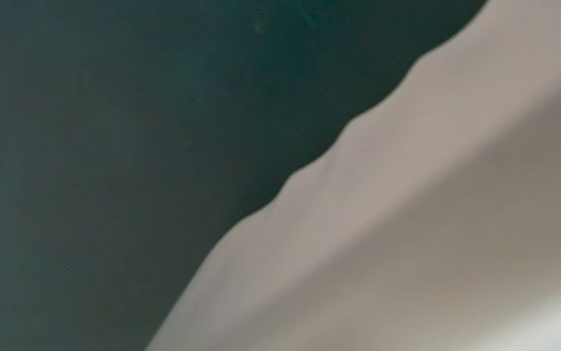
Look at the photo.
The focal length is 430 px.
**distance from the surface at (x=61, y=68) to the surface at (x=271, y=124)? Tell me briefly.**
Roughly 4.8cm in a straight line.

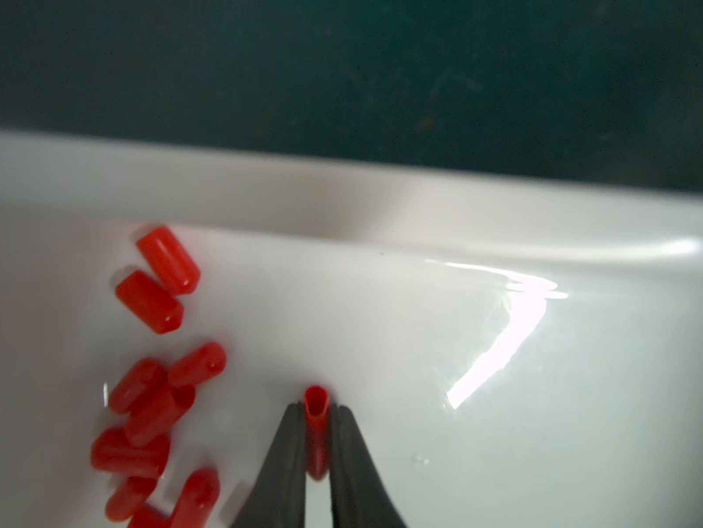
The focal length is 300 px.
**distance from the surface at (x=147, y=89) to the surface at (x=421, y=396)? Tell me briefly.**
Roughly 11.7cm in a straight line.

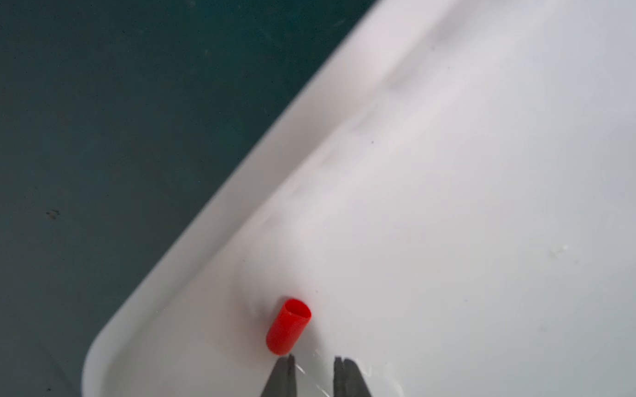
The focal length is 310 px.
**distance from the surface at (x=462, y=363) to the surface at (x=352, y=286)? Tell me briefly.**
Roughly 5.2cm in a straight line.

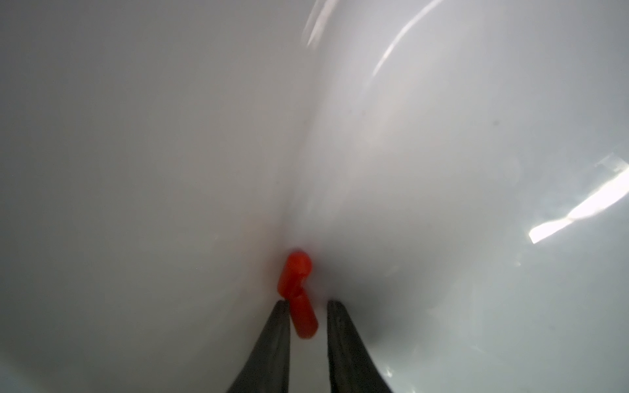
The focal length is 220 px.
**distance from the surface at (x=369, y=314) to the surface at (x=283, y=280)? Tell me briefly.**
Roughly 3.3cm in a straight line.

